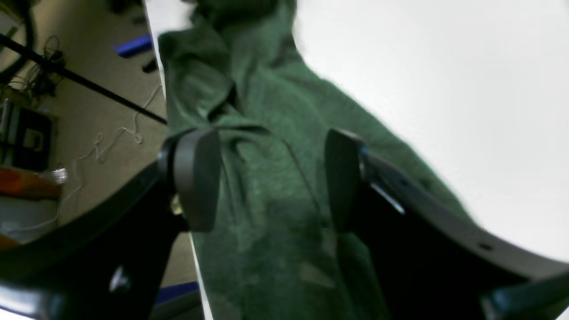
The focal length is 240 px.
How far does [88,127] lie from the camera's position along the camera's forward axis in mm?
1565

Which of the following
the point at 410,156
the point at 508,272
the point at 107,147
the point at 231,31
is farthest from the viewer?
the point at 107,147

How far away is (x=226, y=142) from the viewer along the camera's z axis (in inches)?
7.66

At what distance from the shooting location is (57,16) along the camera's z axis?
2128 millimetres

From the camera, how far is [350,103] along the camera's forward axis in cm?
18.2

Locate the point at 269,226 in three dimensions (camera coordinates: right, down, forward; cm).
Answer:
(-0.9, 4.6, 17.2)

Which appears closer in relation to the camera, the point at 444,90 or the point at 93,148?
the point at 444,90

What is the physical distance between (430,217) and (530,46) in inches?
6.73

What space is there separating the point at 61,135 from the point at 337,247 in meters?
2.188

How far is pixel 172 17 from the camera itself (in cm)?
30.0

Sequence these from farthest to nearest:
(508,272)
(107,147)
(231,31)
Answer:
(107,147), (231,31), (508,272)

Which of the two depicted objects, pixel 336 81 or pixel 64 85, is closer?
pixel 336 81

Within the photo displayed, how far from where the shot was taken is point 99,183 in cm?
138.9

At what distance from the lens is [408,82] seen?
0.174m

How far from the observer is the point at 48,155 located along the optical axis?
5.358 feet

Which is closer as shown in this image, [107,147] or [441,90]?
[441,90]

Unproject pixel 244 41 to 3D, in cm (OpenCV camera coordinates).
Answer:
(-3.4, -10.8, 22.2)

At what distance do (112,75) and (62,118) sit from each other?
1.727ft

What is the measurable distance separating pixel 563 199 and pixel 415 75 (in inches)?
4.32

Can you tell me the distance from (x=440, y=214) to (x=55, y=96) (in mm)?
2529

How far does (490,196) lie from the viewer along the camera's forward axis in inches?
5.62

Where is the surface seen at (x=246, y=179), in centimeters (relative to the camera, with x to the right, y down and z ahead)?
(-2.7, 1.5, 18.8)

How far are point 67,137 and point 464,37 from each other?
2161 millimetres
